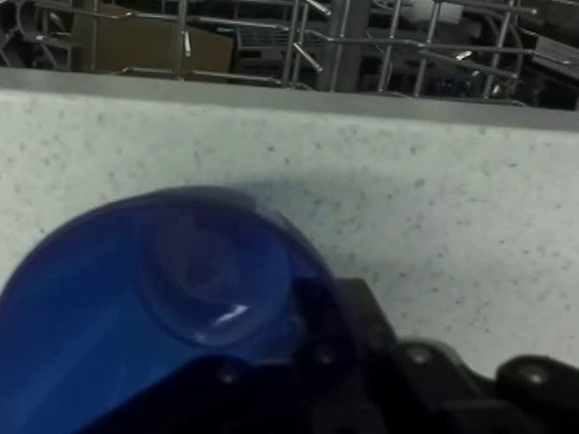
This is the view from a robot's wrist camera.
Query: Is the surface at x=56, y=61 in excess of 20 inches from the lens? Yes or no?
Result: no
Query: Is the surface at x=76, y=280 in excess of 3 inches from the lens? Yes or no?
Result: yes
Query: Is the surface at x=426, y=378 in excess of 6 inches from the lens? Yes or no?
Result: no
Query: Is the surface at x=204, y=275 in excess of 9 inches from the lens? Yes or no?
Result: no
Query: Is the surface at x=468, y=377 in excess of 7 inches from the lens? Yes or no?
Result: no
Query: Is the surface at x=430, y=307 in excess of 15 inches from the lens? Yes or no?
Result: no
